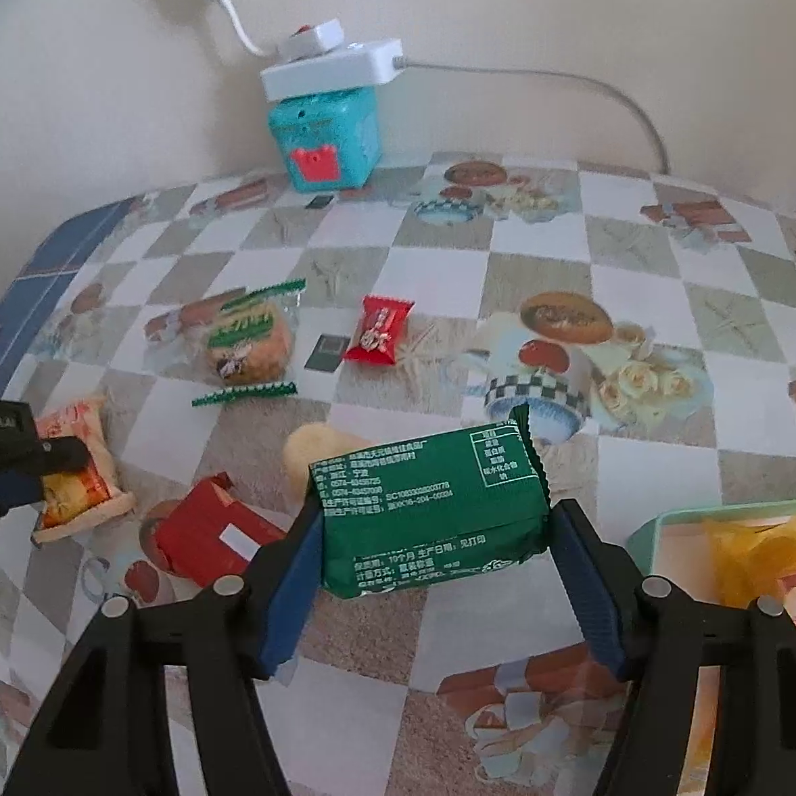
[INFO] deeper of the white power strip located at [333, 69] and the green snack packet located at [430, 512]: the white power strip
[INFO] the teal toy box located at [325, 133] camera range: 0.27 meters
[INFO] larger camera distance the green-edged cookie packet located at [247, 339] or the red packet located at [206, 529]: the green-edged cookie packet
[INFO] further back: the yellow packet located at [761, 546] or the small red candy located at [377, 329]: the small red candy
